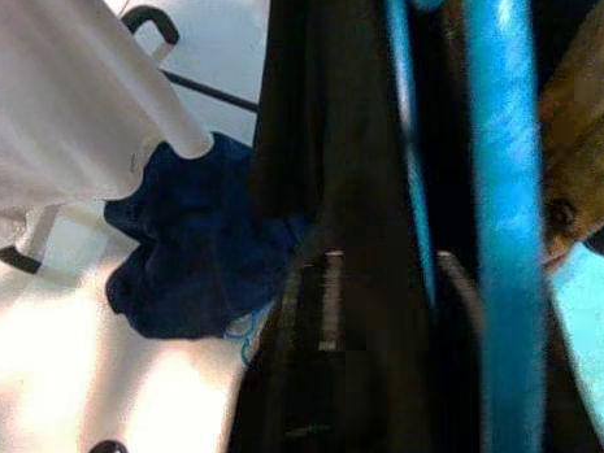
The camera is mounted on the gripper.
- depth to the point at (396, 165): 8.7 cm.
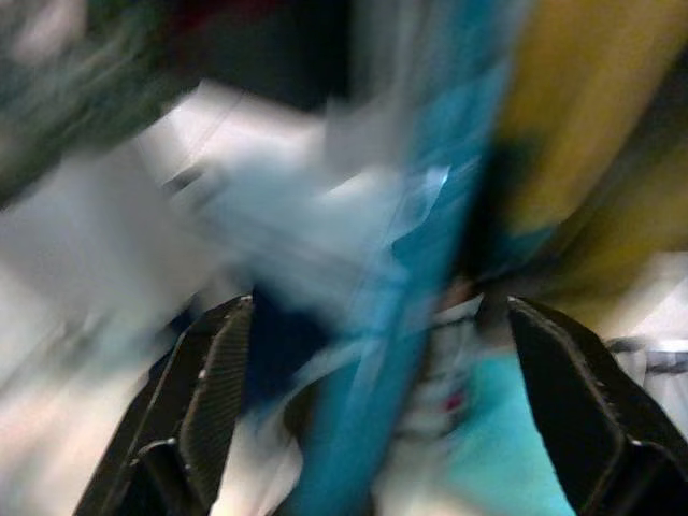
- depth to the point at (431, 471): 79.9 cm.
